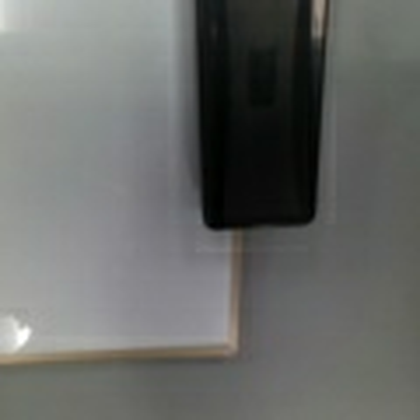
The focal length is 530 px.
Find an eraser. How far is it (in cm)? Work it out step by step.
Location: (257, 113)
Edge pixels: (201, 113), (320, 113)
Span in pixels = 320 − 201 = 119 px
Real span ≈ 4.7 cm
Distance from the camera = focal length × real span / span in pixels = 530 × 4.7 / 119 = 20.9 cm
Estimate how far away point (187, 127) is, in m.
0.243
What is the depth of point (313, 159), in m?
0.218
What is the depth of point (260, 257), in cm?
27.4
